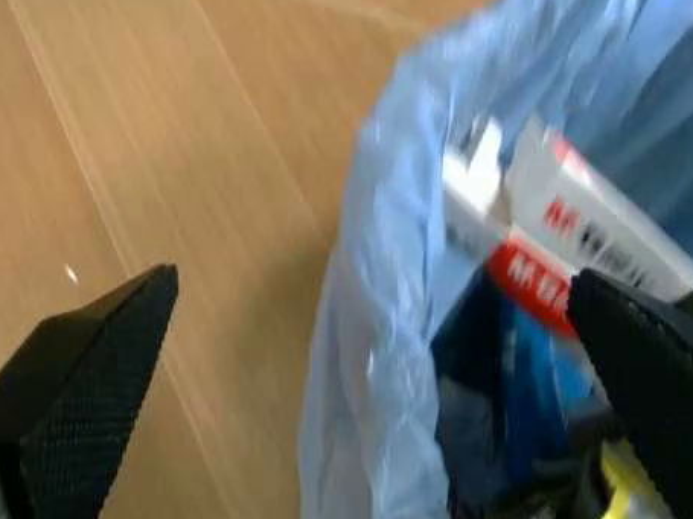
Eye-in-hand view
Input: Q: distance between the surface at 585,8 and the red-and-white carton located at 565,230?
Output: 0.066 m
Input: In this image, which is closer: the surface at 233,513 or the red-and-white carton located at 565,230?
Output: The red-and-white carton located at 565,230
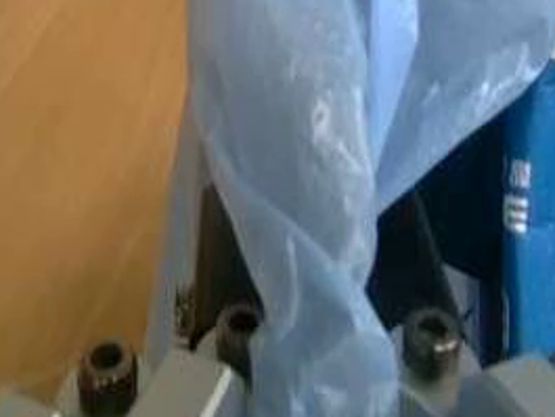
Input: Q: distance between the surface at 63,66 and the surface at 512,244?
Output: 0.445 m
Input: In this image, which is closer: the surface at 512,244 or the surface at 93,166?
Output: The surface at 512,244
